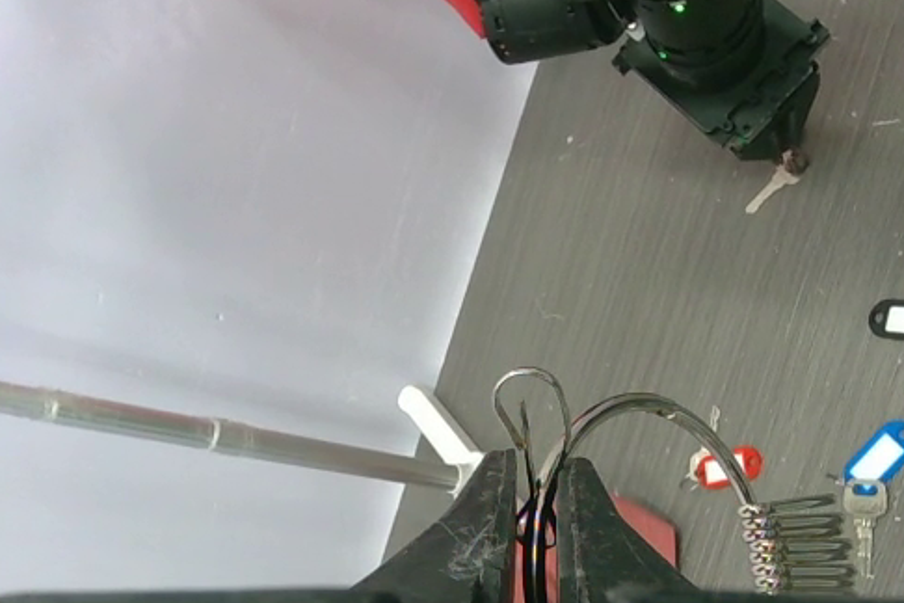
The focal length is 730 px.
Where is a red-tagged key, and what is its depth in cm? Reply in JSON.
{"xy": [709, 482], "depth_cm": 48.2}
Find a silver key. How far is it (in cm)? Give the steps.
Pixel: (865, 497)
Edges: (865, 481), (865, 577)
Apparent size = 577 - 481 = 96 px
Actual size ≈ 5.2 cm
Distance = focal length * actual size / apparent size = 730 * 5.2 / 96 = 39.5 cm
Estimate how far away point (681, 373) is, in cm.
52.5
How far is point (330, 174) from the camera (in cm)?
71.7
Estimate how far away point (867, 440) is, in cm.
40.4
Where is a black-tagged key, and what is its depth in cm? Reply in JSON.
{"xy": [903, 321], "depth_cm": 39.8}
